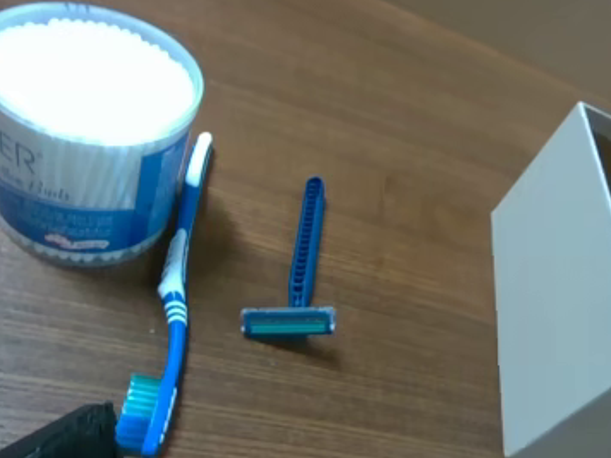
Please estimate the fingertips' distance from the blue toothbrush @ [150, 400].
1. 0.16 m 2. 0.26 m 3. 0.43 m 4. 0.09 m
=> 1
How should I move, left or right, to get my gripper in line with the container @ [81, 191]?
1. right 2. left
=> 2
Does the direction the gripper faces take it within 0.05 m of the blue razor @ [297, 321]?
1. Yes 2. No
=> 2
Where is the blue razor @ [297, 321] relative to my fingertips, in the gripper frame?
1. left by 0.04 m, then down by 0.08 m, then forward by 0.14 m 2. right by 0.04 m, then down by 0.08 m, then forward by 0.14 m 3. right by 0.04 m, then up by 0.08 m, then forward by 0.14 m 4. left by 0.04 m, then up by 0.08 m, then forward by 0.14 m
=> 1
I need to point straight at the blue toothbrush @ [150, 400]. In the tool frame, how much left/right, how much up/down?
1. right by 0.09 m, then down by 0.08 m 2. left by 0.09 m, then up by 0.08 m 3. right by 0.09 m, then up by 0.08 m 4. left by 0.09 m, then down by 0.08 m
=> 4
